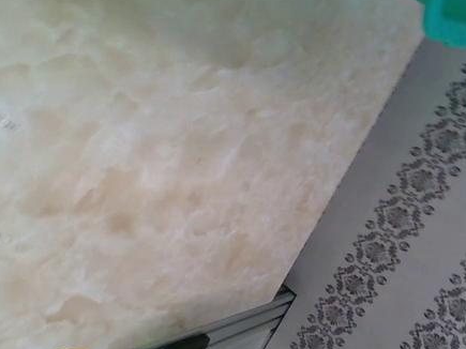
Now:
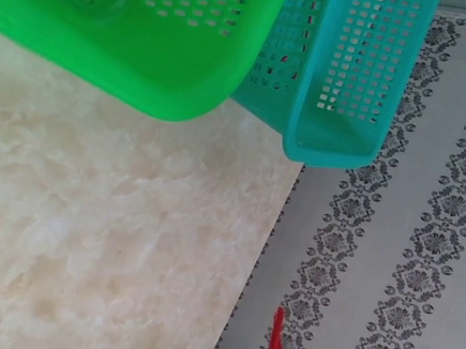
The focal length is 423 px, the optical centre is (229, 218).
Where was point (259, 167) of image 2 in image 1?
[367, 48]
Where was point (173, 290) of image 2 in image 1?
[258, 198]
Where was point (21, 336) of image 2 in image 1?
[99, 254]
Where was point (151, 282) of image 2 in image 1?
[235, 190]
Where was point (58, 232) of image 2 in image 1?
[129, 140]
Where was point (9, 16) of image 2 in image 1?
out of view
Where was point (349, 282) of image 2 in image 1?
[461, 189]
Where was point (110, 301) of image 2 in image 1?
[191, 213]
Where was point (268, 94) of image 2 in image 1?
out of view
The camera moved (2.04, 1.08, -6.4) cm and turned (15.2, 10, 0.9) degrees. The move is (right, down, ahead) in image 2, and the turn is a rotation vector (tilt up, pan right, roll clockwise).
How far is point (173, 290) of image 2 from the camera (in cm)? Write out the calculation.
Same point in image 1: (258, 198)
Lens distortion: small
Corrected for the turn = (258, 198) rotated by (-15.2, -10, -0.9) degrees = (184, 312)
Shift in y = 312 - 290 = 22 px
Pixels from centre = 312 - 218 = 94 px
Depth = (focal length · move down - pixels from centre · move ahead) / shift = (423 · 1.08 - 94 · (-6.4)) / 22 = (456.84 - (-601.6)) / 22 = 1058.44 / 22 = 48.1 cm
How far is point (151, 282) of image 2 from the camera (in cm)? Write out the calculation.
Same point in image 1: (235, 190)
Lens distortion: small
Corrected for the turn = (235, 190) rotated by (-15.2, -10, -0.9) degrees = (160, 305)
Shift in y = 305 - 282 = 23 px
Pixels from centre = 305 - 218 = 87 px
Depth = (focal length · move down - pixels from centre · move ahead) / shift = (423 · 1.08 - 87 · (-6.4)) / 23 = (456.84 - (-556.8)) / 23 = 1013.64 / 23 = 44.1 cm
